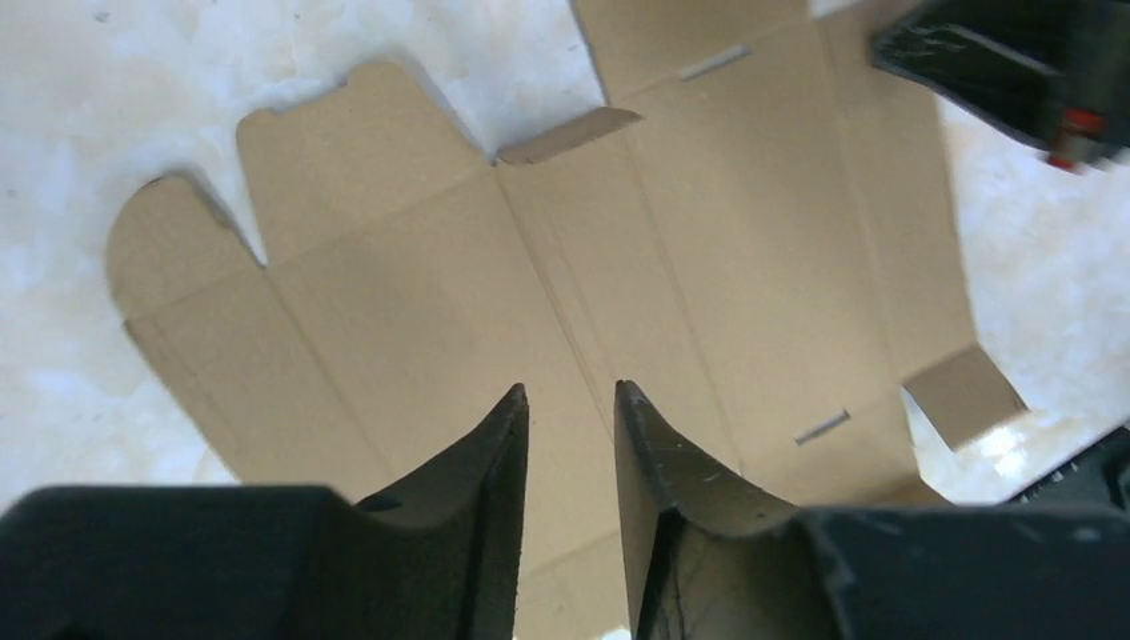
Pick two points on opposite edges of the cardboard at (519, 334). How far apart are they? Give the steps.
Real size ≈ 33.0 cm
Opposite edges: (220, 451), (945, 169)
Apparent size = √((945 − 220)² + (451 − 169)²) = 778 px
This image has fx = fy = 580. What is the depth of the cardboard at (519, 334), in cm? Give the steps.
Depth = focal length × real size ÷ apparent size = 580 × 33.0 ÷ 778 = 24.6 cm
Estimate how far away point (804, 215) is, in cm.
24.9
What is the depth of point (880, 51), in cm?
22.7
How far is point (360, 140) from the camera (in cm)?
20.2
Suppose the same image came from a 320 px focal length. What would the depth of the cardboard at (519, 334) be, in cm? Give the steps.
Depth = focal length × real size ÷ apparent size = 320 × 33.0 ÷ 778 = 13.6 cm
